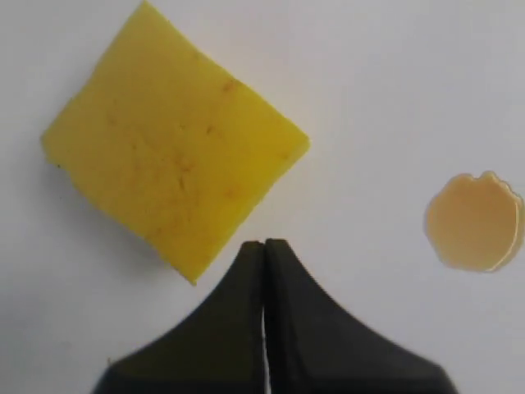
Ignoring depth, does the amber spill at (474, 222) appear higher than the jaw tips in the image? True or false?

true

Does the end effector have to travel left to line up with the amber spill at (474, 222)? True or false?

false

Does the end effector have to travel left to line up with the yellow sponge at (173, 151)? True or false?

true

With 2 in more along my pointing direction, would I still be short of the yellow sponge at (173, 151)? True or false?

true

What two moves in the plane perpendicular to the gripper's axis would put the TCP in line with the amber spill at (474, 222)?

right 12.3 cm and down 3.5 cm

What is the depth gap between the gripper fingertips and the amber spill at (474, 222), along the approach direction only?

11.3 cm

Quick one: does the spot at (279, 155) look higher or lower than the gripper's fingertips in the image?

higher

